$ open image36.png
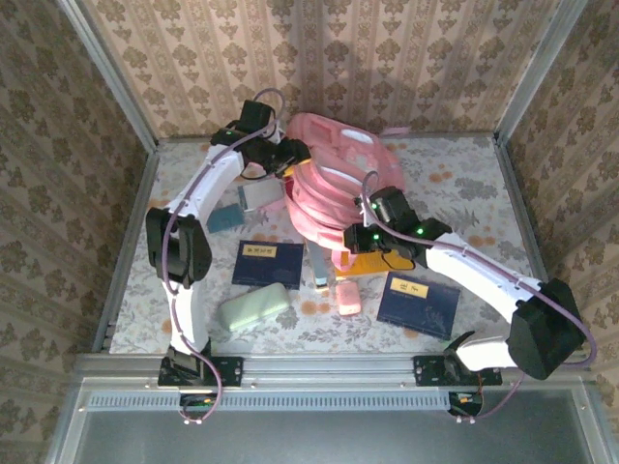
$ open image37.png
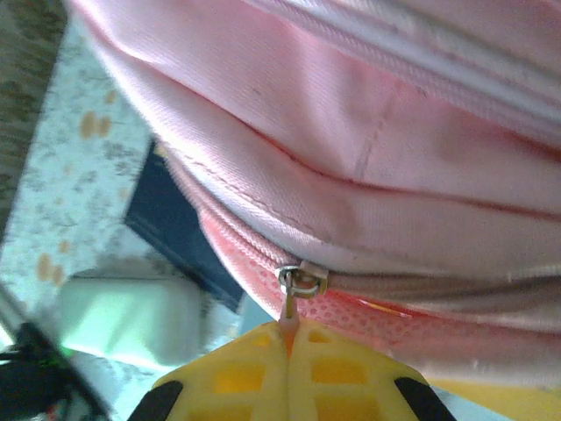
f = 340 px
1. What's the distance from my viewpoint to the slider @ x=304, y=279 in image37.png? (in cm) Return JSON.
{"estimate_cm": 11.9}
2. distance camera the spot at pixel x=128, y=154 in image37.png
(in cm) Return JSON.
{"estimate_cm": 39.6}
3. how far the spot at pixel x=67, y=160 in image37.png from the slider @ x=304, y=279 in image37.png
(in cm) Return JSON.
{"estimate_cm": 47.4}
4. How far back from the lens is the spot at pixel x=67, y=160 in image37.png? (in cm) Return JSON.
{"estimate_cm": 46.9}
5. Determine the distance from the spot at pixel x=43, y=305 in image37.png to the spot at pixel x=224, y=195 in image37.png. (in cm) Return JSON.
{"estimate_cm": 46.0}
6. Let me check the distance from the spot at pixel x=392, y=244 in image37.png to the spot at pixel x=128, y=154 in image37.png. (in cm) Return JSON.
{"estimate_cm": 36.1}
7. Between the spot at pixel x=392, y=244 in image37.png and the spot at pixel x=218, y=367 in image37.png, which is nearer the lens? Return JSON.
{"estimate": "spot at pixel x=218, y=367 in image37.png"}
